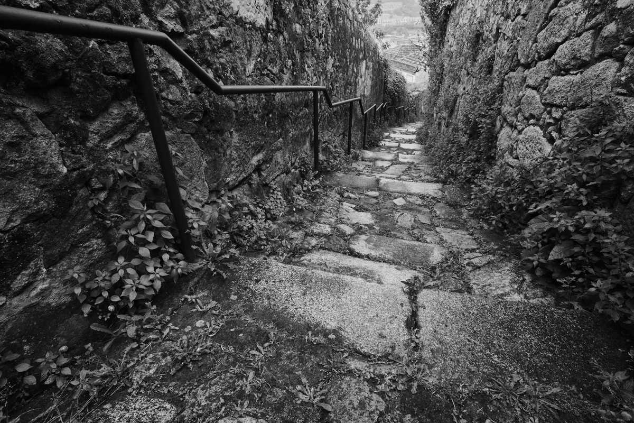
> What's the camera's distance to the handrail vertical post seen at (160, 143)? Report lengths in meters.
About 1.276 m.
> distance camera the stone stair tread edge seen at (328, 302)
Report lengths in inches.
About 54.0 in.
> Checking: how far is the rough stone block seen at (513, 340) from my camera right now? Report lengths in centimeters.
About 120.1 cm.
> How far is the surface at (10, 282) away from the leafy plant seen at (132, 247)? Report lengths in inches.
About 14.1 in.
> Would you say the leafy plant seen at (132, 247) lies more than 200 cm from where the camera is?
No.
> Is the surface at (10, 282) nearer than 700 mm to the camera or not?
No.
